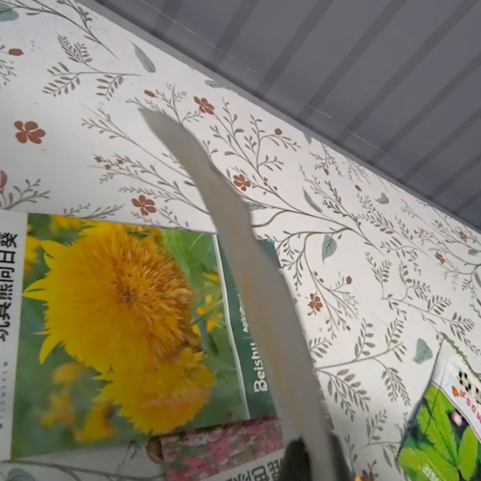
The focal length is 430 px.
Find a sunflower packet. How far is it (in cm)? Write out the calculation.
Location: (69, 336)
Endpoints: (36, 214), (69, 450)
Apparent span = √((69 − 36)² + (450 − 214)²) = 238 px
Physical span ≈ 11.1 cm
Distance from the camera = focal length × physical span ÷ apparent span = 430 × 11.1 ÷ 238 = 20.1 cm
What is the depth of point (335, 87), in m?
0.466
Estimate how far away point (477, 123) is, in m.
0.517
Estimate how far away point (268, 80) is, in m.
0.449
